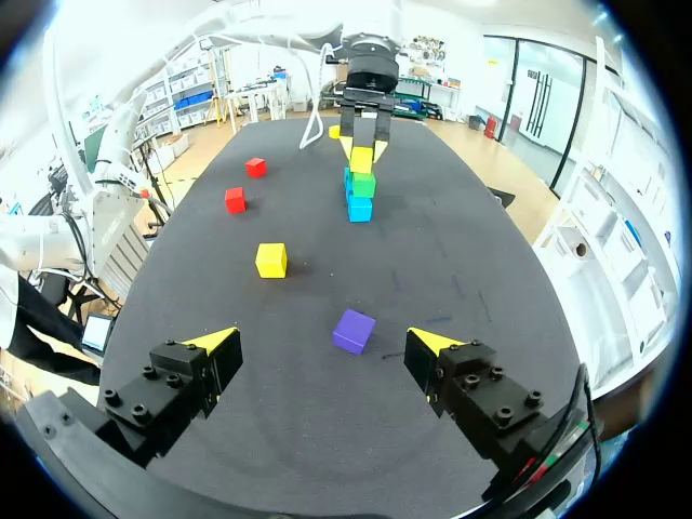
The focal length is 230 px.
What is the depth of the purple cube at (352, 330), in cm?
20.4
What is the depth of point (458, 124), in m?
3.34
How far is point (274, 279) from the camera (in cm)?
26.8
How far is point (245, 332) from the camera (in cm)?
22.1
